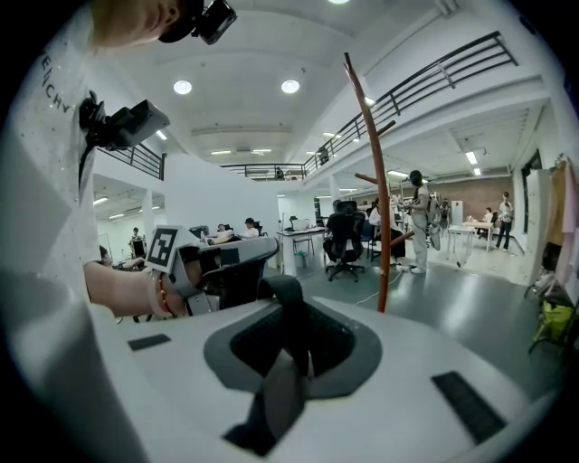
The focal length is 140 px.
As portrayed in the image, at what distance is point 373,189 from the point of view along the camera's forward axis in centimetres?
306.4

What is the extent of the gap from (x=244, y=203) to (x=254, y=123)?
15.663 feet

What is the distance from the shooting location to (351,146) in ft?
10.410

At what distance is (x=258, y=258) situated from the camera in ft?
0.567

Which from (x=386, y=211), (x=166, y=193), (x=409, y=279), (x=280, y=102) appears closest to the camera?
(x=386, y=211)

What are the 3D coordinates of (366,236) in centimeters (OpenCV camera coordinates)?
(155.4, 14.2, 262.7)

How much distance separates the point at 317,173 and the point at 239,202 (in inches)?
124.50

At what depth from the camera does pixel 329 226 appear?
197.3cm

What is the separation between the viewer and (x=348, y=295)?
160.5 cm

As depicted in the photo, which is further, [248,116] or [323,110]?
[248,116]

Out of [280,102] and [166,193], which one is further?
[280,102]

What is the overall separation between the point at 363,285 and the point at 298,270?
4.148 ft

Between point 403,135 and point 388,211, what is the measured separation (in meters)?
2.933

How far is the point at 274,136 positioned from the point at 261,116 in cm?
174.0

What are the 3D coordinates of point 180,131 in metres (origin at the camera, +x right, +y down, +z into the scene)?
(-5.217, -4.599, 4.481)

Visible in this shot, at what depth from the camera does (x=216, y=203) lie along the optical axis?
4.207m

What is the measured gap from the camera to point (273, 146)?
8119mm

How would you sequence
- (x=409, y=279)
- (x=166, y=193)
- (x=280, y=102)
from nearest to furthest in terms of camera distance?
1. (x=409, y=279)
2. (x=166, y=193)
3. (x=280, y=102)

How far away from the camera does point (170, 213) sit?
3.682m

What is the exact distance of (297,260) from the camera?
2792mm

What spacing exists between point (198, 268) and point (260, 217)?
4627mm

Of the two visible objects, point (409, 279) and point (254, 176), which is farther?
point (254, 176)

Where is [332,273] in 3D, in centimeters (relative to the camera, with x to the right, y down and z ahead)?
(70.5, 76.6, 226.4)
